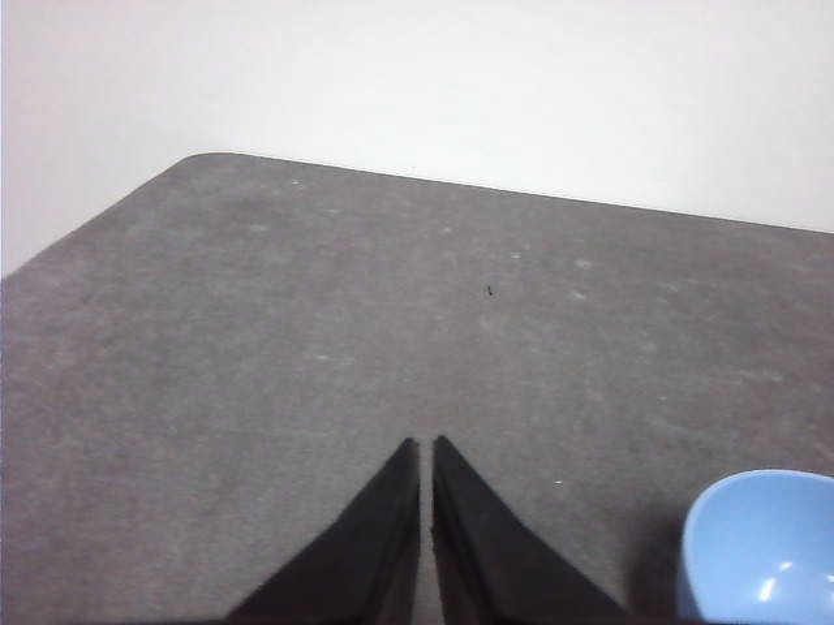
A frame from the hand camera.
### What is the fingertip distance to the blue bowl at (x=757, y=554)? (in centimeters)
20.8 cm

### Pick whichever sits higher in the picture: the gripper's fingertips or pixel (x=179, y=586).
the gripper's fingertips

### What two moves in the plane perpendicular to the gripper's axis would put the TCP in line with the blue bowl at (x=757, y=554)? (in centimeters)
right 14.1 cm, down 11.6 cm

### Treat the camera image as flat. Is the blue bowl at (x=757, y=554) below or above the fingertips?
below

